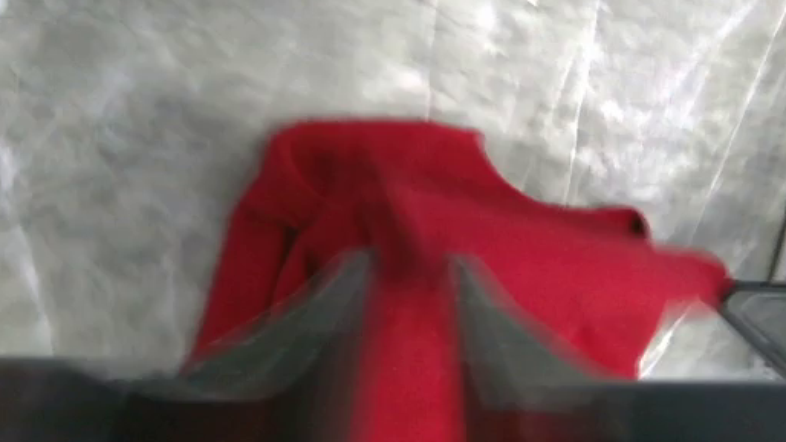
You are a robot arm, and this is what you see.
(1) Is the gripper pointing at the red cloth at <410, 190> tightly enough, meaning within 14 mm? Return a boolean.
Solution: false
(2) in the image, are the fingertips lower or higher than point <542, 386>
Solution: higher
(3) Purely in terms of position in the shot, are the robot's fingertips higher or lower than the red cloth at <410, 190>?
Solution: lower
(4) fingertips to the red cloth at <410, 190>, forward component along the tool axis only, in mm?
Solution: 45 mm
